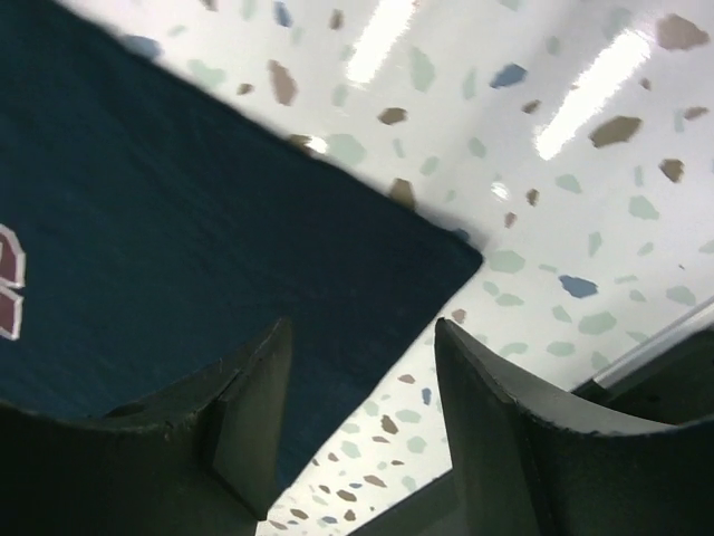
camera to pixel [227, 235] distance pls
[centimetres] Format: JSON
Answer: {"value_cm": 28.5}
Please tell me whether pixel [262, 30] or pixel [581, 365] is farther from the camera. Format: JSON
Answer: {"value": "pixel [581, 365]"}
What's the z-distance of pixel [279, 37] from the camera, in centimetres? Format: JSON
Answer: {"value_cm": 21.9}
How far back from the lens is pixel [59, 147], in centimetres? Format: JSON
Answer: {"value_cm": 28.4}
Q: distance between pixel [279, 37] and pixel [59, 147], in centimetres? Format: JSON
Answer: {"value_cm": 17.4}
From the camera, how far is pixel [135, 193], in centimetres? Format: JSON
Answer: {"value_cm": 28.7}
Checking: how far is pixel [581, 365] from pixel [135, 193], in centimetres? Format: JSON
Answer: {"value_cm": 30.6}
